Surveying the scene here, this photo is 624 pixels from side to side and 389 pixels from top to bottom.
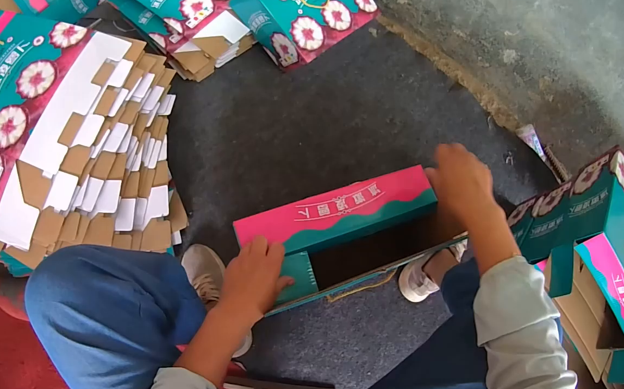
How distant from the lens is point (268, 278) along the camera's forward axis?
406 mm

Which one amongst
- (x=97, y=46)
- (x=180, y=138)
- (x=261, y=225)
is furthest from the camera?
(x=180, y=138)

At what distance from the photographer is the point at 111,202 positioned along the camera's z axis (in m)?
0.55

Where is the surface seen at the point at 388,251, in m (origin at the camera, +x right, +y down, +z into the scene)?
(0.183, 0.131, 0.775)

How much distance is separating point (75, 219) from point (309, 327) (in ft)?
1.75

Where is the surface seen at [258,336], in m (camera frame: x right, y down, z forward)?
(-0.110, 0.302, 0.663)

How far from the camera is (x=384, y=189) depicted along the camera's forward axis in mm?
533

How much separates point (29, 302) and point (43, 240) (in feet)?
0.96

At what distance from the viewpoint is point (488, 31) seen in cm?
77.9

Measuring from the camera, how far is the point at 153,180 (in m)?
0.65

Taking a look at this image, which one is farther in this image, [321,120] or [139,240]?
[321,120]

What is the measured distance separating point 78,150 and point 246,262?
1.299 ft

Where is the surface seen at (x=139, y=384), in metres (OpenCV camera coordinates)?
(-0.180, 0.200, 0.278)

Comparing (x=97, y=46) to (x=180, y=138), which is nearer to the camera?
(x=97, y=46)

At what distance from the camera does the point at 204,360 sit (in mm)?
313

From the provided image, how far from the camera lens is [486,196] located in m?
0.35

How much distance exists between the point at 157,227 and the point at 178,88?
0.42m

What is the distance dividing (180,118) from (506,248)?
78.7cm

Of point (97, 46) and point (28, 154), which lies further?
point (97, 46)

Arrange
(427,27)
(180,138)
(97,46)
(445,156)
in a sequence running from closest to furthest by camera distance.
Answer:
1. (445,156)
2. (97,46)
3. (180,138)
4. (427,27)

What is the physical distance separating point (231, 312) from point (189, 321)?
0.406 feet

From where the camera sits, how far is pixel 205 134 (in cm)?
80.6

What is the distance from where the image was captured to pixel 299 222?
494 millimetres
